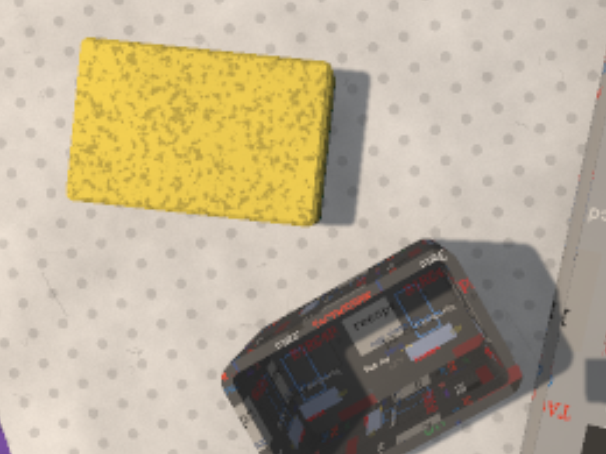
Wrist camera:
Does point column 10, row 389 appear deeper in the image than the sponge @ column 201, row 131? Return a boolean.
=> true
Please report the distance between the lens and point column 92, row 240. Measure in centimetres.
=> roughly 30.2 centimetres
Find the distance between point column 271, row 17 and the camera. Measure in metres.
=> roughly 0.286 metres
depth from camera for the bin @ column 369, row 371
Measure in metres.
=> roughly 0.284 metres
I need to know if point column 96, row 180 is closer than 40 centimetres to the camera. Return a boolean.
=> true
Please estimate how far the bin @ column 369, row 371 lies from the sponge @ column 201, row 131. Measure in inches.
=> roughly 5.3 inches
